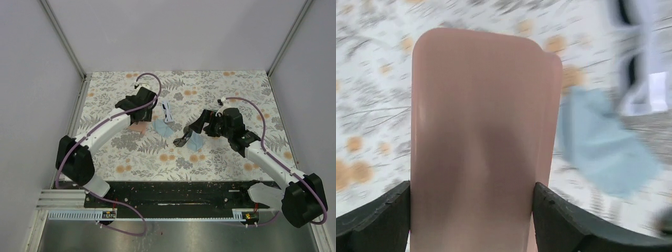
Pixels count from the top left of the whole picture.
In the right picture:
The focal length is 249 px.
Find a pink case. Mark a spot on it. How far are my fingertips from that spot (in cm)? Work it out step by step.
Where the fingertips would meet: pixel (471, 186), depth ≈ 14.9 cm
Pink case: pixel (474, 171), depth ≈ 13.2 cm
Forward = object depth - fingertip depth = 13.2 - 14.9 = -1.7 cm
Right of the fingertips ≈ 0.2 cm
Down from the fingertips ≈ -1.0 cm
Straight-line distance = √(forward² + right² + down²) = √((-1.7)² + 0.2² + (-1.0)²) = 2.0 cm
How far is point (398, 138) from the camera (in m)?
0.315
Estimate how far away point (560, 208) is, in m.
0.099
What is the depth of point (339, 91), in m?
0.325
